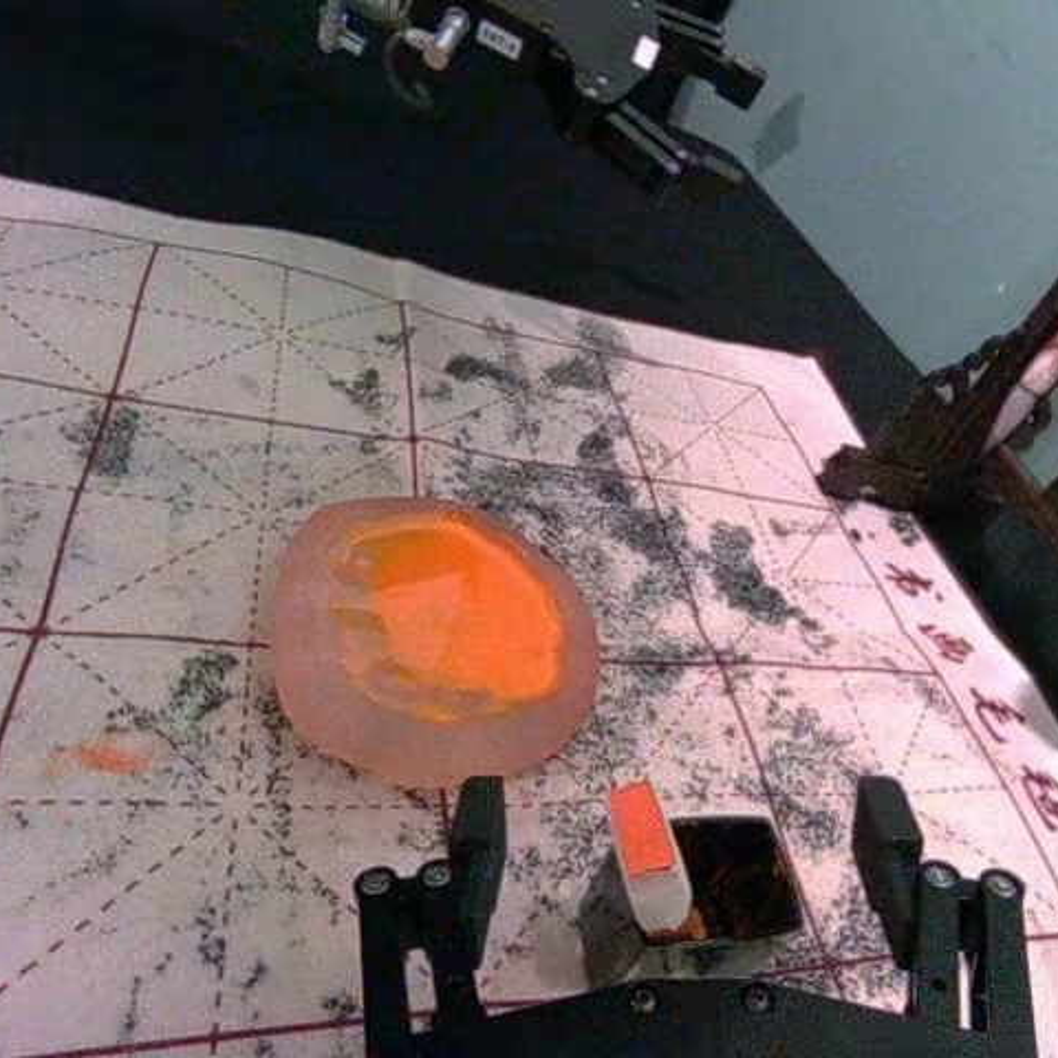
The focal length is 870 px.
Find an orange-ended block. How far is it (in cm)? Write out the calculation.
Pixel: (649, 849)
Edges: (632, 785), (652, 871)
Size in the image = sqrt((652 - 632)^2 + (871 - 785)^2) = 88 px
Physical size: about 1.6 cm
Depth = focal length * physical size / size in the image = 870 * 1.6 / 88 = 15.8 cm
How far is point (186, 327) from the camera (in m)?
0.323
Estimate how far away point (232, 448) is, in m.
0.288
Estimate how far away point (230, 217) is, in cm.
39.2
